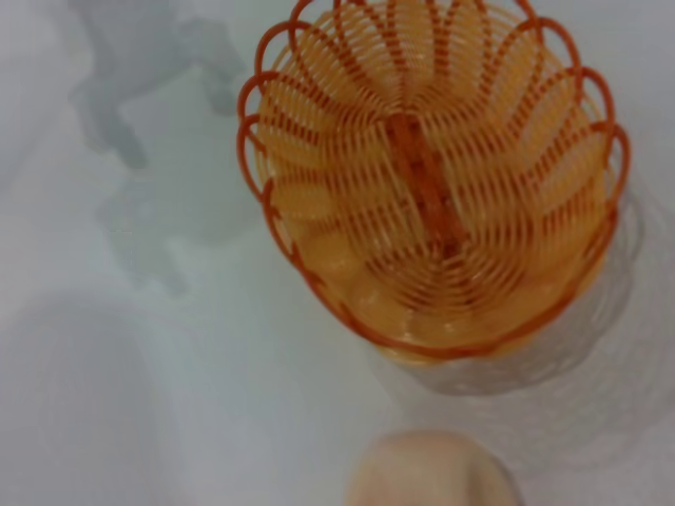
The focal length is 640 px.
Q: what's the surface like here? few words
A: plain, pale white-grey surface
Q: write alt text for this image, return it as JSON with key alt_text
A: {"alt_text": "Empty oval woven basket in yellow-orange with a looped, darker orange rim, on a pale surface"}
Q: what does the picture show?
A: An empty woven basket with a scalloped rim seen from above, with shadows around it and a blurry beige rounded shape at the bottom edge.
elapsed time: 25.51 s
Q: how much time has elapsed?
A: 25.51 s have elapsed.
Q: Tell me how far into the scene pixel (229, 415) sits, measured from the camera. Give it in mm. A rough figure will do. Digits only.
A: 263
